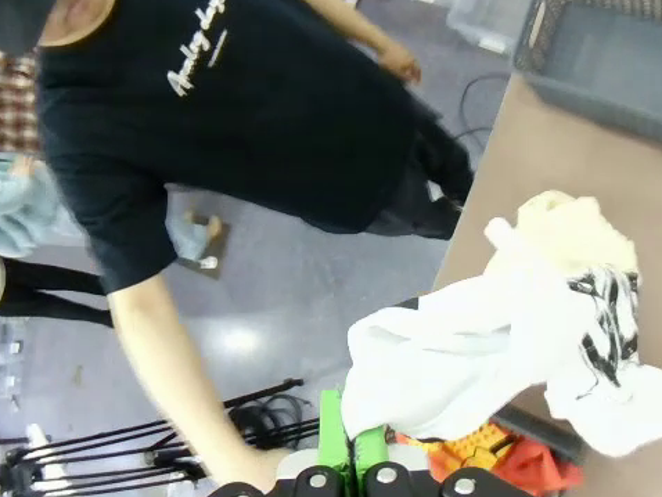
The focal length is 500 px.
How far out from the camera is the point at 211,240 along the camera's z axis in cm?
241.7

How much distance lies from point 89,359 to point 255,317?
1.546m

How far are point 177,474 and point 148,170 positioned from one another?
1120 mm

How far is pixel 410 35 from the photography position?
191.4 cm

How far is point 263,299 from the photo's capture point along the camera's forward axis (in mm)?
2207

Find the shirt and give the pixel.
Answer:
[485, 352]

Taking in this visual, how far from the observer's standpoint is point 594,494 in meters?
0.614

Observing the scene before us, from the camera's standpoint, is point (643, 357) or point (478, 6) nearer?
point (643, 357)

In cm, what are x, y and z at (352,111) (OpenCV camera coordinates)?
(3.5, -22.3, 79.6)

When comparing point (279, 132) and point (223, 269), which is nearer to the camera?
point (279, 132)

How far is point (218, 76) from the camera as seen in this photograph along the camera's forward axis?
1.980 ft

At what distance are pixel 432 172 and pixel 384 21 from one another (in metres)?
1.124

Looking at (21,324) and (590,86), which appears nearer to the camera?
(590,86)

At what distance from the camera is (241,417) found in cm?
221.2

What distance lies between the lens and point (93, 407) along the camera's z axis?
2.931 m

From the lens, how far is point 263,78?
650mm

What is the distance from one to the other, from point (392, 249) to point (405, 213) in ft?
2.573

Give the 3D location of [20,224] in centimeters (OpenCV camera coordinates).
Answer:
(-108.0, -9.2, 151.1)
